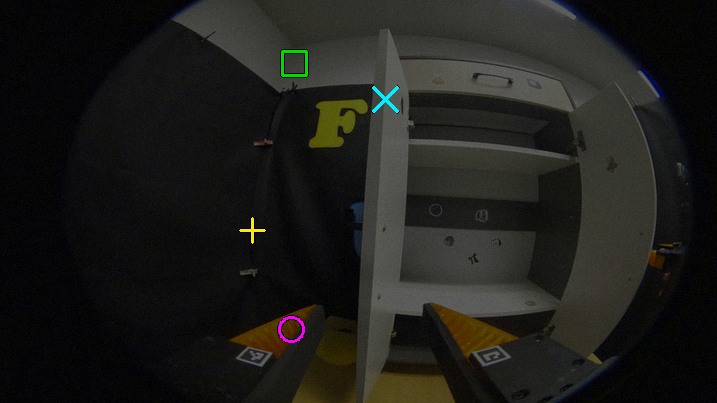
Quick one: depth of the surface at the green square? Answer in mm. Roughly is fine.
1284 millimetres.

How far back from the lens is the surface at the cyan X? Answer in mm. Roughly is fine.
223 millimetres.

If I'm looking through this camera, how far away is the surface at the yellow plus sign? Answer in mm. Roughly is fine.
930 millimetres.

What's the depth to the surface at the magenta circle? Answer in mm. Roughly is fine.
104 millimetres.

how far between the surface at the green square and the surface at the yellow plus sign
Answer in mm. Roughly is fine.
1447 millimetres.

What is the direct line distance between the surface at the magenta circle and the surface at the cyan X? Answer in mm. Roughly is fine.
268 millimetres.

